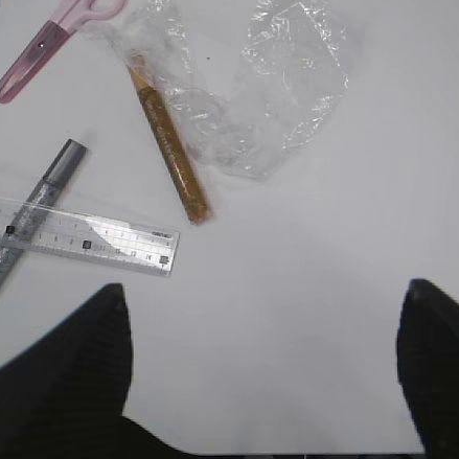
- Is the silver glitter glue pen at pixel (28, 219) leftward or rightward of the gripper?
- For alignment with the silver glitter glue pen at pixel (28, 219), the direction of travel is left.
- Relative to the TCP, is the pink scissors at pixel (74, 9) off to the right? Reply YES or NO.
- NO.
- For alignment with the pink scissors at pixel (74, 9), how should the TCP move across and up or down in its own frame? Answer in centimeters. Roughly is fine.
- In the end effector's frame, pointing the fingers straight at the pink scissors at pixel (74, 9) calls for a shift of 13 centimeters to the left and 4 centimeters up.
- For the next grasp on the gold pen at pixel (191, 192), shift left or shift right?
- With respect to the fingers, the gold pen at pixel (191, 192) is located on the left.
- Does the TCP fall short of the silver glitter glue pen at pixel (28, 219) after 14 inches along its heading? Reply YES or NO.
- NO.
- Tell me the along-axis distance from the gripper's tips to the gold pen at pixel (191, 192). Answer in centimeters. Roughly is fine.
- The fingertips would come level with the gold pen at pixel (191, 192) after a forward move of 20 centimeters.
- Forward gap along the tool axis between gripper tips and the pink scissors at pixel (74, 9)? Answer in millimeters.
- Counting only the direction the gripper points, the pink scissors at pixel (74, 9) is ahead of the jaw tips by 298 millimeters.
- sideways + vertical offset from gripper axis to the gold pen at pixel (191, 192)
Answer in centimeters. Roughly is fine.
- The sideways and vertical offset from the gripper's axis to the gold pen at pixel (191, 192) is 4 centimeters to the left and 6 centimeters down.
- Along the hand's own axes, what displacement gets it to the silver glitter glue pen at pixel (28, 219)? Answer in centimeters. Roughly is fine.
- Measured from the fingertips in the gripper's frame, the silver glitter glue pen at pixel (28, 219) lies 15 centimeters to the left, 8 centimeters down and 20 centimeters forward.
